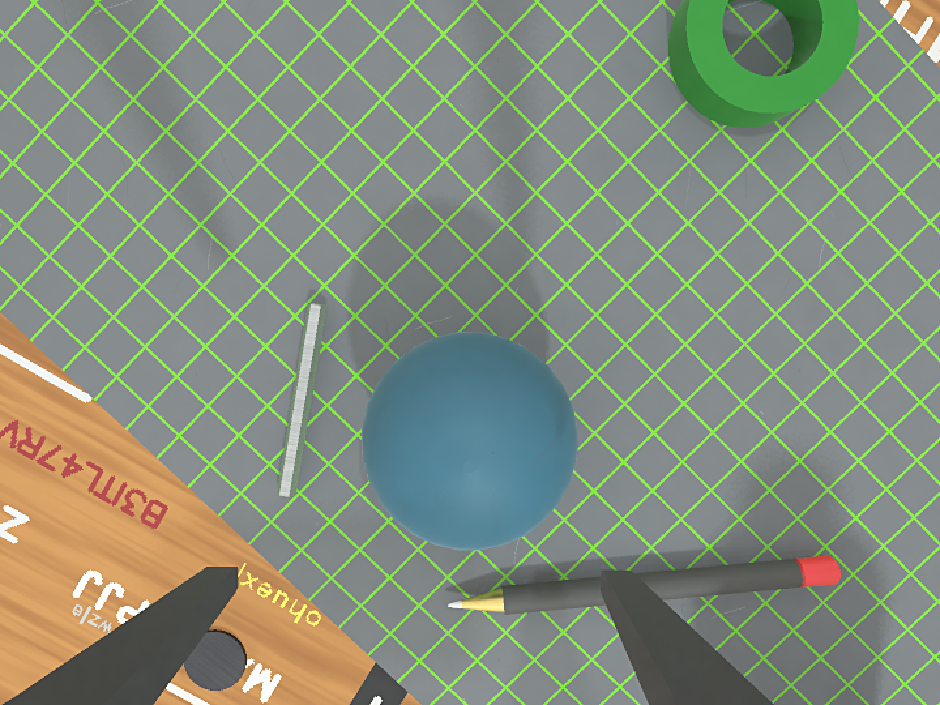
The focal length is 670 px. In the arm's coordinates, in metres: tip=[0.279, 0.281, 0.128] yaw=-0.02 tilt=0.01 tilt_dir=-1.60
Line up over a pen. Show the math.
Pen: pixel (662, 584)
Where the gripper would land: (427, 531)
Offset right in the image: about 0.082 m
Offset up in the image: about -0.035 m
Image right, in the arm's axes = (cos(yaw), sin(yaw)) = (cos(-0.02), sin(-0.02)) = (1.000, -0.020)
Image up, in the arm's axes = (-sin(yaw), cos(yaw)) = (0.020, 1.000)
Move = offset right * image right + offset up * image up = 0.082 * (1.000, -0.020) + (-0.035) * (0.020, 1.000) = (0.081, -0.037) m
New position = tip + move = (0.279, 0.281) + (0.081, -0.037) = (0.360, 0.244) m
Length of the move = sqrt(0.081^2 + (-0.037)^2) = 0.089 m
Lined up to begin with (within 0.02 m)? 0.089 >= 0.02, so no
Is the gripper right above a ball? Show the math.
Ball: pixel (469, 440)
Where the gripper would land: (427, 531)
Offset right in the image: about 0.011 m
Offset up in the image: about 0.028 m
Image right, in the arm's axes = (cos(yaw), sin(yaw)) = (cos(-0.02), sin(-0.02)) = (1.000, -0.020)
Image up, in the arm's axes = (-sin(yaw), cos(yaw)) = (0.020, 1.000)
Move = offset right * image right + offset up * image up = 0.011 * (1.000, -0.020) + 0.028 * (0.020, 1.000) = (0.012, 0.028) m
New position = tip + move = (0.279, 0.281) + (0.012, 0.028) = (0.291, 0.309) m
Length of the move = sqrt(0.012^2 + 0.028^2) = 0.030 m
Lined up (within 0.02 m)? 0.030 >= 0.02, so no
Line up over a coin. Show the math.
Coin: pixel (217, 661)
Where the gripper would land: (427, 531)
Offset right in the image: about -0.082 m
Offset up in the image: about -0.072 m
Image right, in the arm's axes = (cos(yaw), sin(yaw)) = (cos(-0.02), sin(-0.02)) = (1.000, -0.020)
Image up, in the arm's axes = (-sin(yaw), cos(yaw)) = (0.020, 1.000)
Move = offset right * image right + offset up * image up = -0.082 * (1.000, -0.020) + (-0.072) * (0.020, 1.000) = (-0.083, -0.070) m
New position = tip + move = (0.279, 0.281) + (-0.083, -0.070) = (0.196, 0.211) m
Length of the move = sqrt((-0.083)^2 + (-0.070)^2) = 0.109 m
Lined up to begin with (within 0.02 m)? 0.109 >= 0.02, so no
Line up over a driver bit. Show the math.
Driver bit: pixel (302, 400)
Where the gripper would land: (427, 531)
Offset right in the image: about -0.047 m
Offset up in the image: about 0.029 m
Image right, in the arm's axes = (cos(yaw), sin(yaw)) = (cos(-0.02), sin(-0.02)) = (1.000, -0.020)
Image up, in the arm's axes = (-sin(yaw), cos(yaw)) = (0.020, 1.000)
Move = offset right * image right + offset up * image up = -0.047 * (1.000, -0.020) + 0.029 * (0.020, 1.000) = (-0.046, 0.030) m
New position = tip + move = (0.279, 0.281) + (-0.046, 0.030) = (0.233, 0.311) m
Length of the move = sqrt((-0.046)^2 + 0.030^2) = 0.055 m
Lined up to begin with (within 0.02 m)? 0.055 >= 0.02, so no
